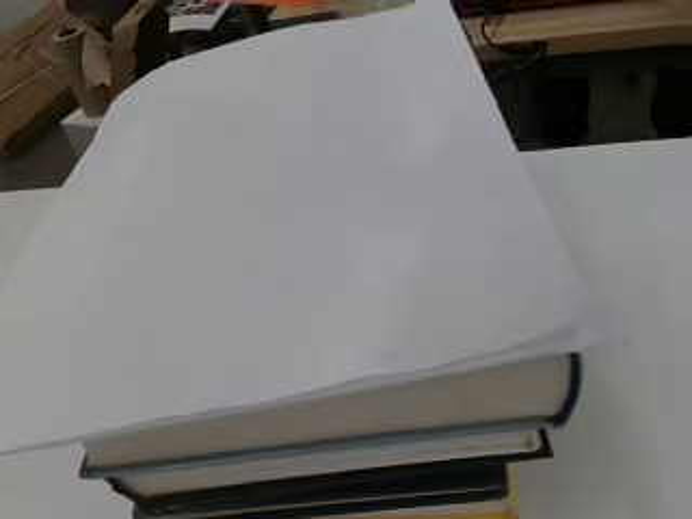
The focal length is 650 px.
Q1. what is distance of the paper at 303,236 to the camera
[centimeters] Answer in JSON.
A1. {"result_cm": 25.7}

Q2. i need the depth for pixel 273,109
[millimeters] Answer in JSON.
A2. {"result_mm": 340}

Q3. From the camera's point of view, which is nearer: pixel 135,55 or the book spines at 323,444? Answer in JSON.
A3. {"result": "book spines at 323,444"}

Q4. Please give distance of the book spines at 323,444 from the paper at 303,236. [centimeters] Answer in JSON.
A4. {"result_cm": 7.9}

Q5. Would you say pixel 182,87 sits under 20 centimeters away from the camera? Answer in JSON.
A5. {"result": false}

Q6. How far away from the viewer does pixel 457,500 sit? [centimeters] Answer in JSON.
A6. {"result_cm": 26.3}

